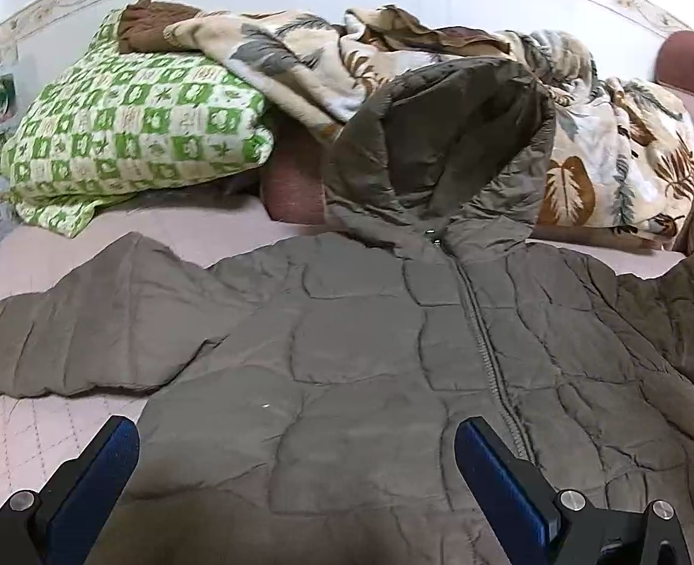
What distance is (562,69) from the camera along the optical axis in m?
0.577

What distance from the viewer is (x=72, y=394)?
24.1 cm

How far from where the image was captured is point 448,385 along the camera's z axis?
0.249 m

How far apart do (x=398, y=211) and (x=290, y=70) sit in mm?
232

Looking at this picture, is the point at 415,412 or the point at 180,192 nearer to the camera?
the point at 415,412

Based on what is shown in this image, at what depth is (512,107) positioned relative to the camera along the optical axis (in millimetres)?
351

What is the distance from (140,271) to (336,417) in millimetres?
210

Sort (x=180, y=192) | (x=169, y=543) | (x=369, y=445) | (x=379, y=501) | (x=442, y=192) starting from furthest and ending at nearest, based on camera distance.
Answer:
(x=180, y=192) → (x=442, y=192) → (x=369, y=445) → (x=379, y=501) → (x=169, y=543)

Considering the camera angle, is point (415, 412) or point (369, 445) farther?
point (415, 412)

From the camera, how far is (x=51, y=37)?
0.583 metres

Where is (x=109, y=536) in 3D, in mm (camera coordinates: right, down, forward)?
(-118, 129, 131)

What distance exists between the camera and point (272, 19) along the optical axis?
55.9 cm

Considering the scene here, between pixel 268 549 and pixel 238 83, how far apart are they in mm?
500

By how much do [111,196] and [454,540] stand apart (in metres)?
0.627

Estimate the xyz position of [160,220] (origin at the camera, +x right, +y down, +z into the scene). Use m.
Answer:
(-0.271, -0.096, 0.501)

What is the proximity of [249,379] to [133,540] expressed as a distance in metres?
0.130

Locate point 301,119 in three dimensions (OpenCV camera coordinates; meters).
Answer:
(-0.055, -0.216, 0.462)

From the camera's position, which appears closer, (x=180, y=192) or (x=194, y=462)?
(x=194, y=462)

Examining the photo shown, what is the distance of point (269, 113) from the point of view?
0.493 meters

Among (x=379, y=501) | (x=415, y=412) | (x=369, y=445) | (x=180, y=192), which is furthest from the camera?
(x=180, y=192)

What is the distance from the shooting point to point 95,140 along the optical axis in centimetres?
42.3

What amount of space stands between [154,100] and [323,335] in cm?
38.9

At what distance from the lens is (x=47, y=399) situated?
23.2 cm
